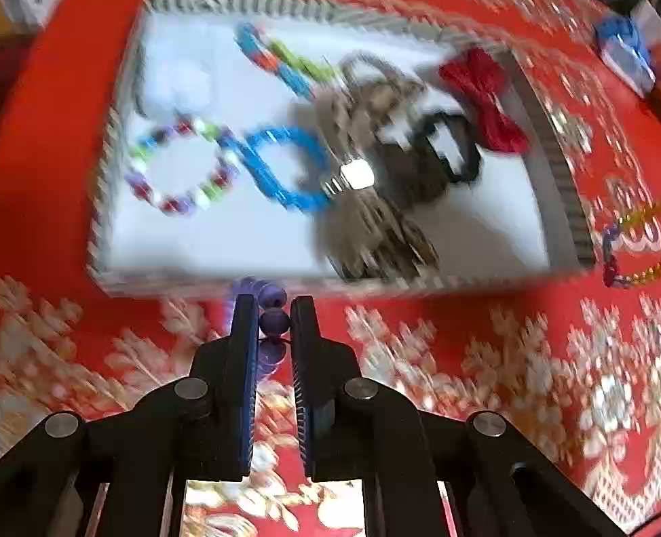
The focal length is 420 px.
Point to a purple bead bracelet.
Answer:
(275,319)

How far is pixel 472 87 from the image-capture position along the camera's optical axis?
315 millimetres

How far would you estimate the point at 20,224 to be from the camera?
0.199 m

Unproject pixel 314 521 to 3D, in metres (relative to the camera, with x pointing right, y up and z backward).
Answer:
(-0.004, -0.138, -0.198)

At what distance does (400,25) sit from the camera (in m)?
0.308

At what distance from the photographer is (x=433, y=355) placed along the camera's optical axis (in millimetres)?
249

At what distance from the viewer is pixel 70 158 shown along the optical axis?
8.71 inches

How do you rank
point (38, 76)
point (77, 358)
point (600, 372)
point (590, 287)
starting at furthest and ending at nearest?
point (590, 287) → point (600, 372) → point (38, 76) → point (77, 358)

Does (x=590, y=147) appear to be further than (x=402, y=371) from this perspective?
Yes

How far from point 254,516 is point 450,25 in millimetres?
466

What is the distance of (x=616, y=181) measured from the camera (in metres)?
0.379

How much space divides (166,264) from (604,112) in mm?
528

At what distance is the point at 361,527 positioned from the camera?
0.203m

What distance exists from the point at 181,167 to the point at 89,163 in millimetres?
61

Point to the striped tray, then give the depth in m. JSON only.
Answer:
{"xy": [564, 201], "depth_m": 0.296}

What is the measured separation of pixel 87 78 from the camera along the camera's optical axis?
0.243 metres

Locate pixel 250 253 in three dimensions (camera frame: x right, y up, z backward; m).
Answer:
(-0.045, 0.008, -0.234)

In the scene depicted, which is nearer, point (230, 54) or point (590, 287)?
point (230, 54)

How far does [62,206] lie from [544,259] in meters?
0.342
